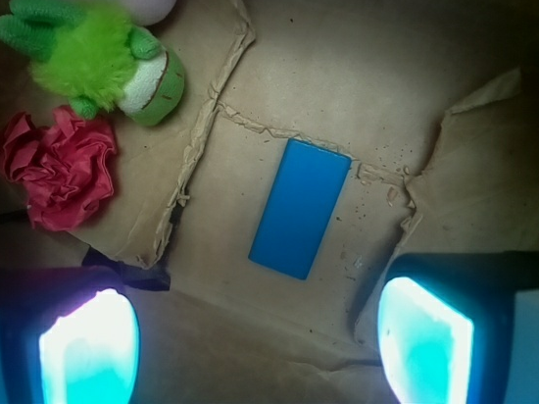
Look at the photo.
> What distance separates the green animal at pixel <91, 56> from the blue block at pixel <311, 176>? Use inches.
The distance is about 4.5 inches.
> What's your best estimate of how long the blue block is? Use inches.
I'd say 2.6 inches.
> Which is closer: the blue block, the green animal?
The green animal is closer.
> The blue block width? Use inches.
I'd estimate 1.3 inches.
